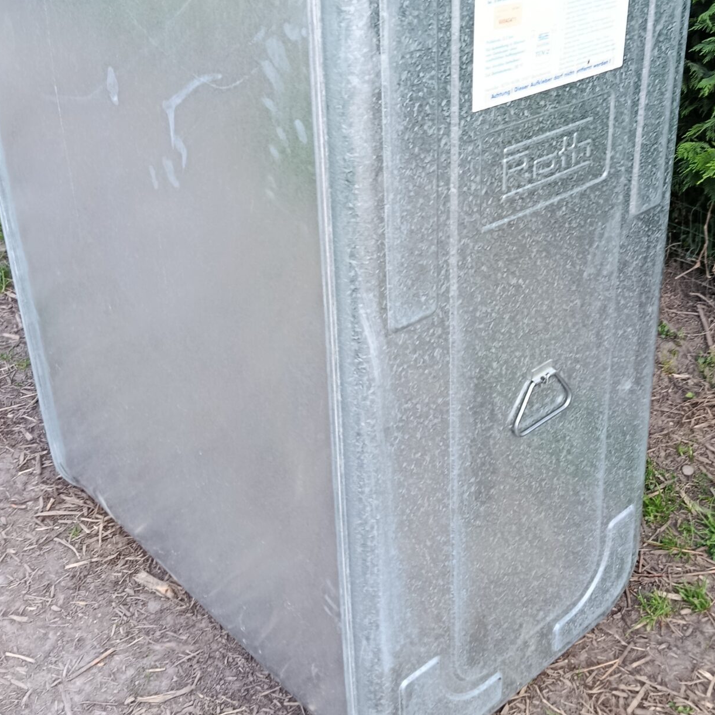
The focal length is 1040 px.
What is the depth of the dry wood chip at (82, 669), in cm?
190.7
